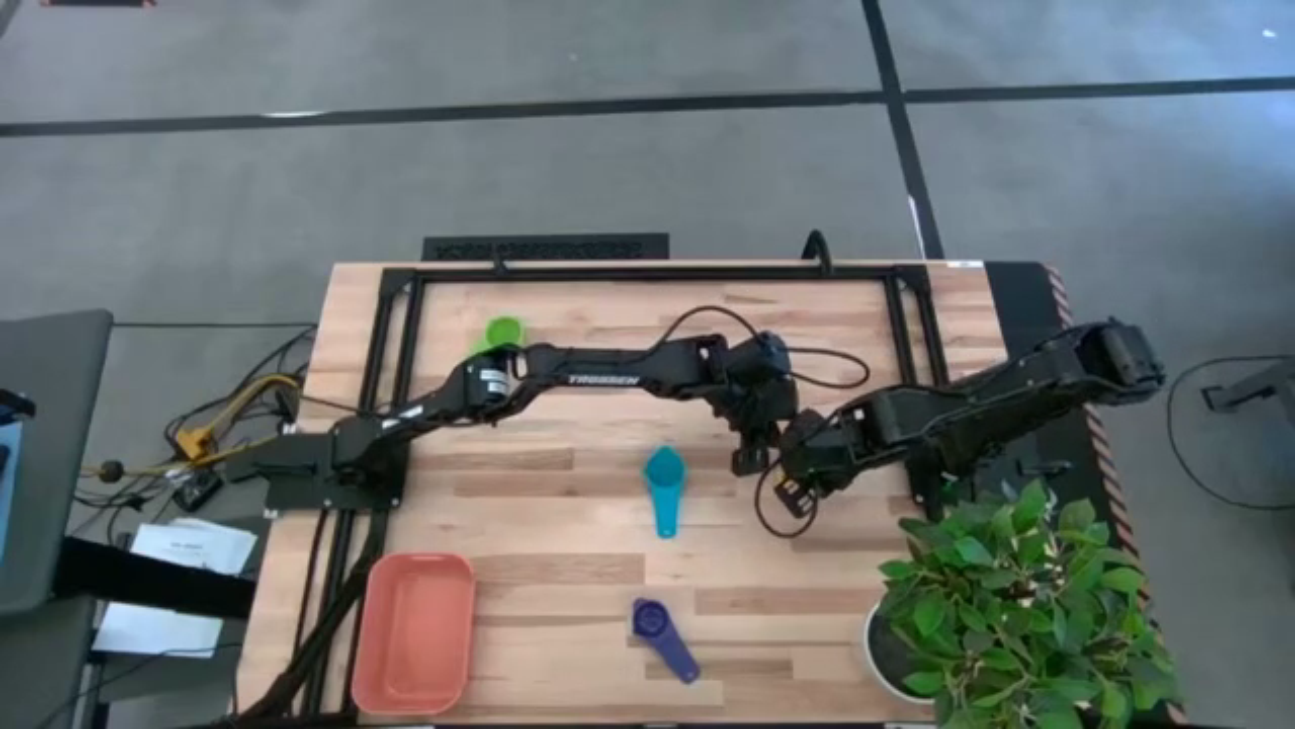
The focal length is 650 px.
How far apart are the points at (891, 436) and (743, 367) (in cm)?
20.4
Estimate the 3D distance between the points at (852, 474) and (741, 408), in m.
0.172
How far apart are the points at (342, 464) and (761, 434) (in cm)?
58.8
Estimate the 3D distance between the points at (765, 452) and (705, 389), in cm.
14.0
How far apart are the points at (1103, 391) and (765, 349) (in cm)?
36.8
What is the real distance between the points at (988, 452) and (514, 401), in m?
0.636
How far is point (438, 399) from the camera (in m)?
0.837
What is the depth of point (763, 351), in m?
0.833
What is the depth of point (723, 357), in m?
0.861
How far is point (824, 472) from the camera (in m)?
0.888
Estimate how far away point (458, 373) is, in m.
0.822
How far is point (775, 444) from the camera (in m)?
0.987
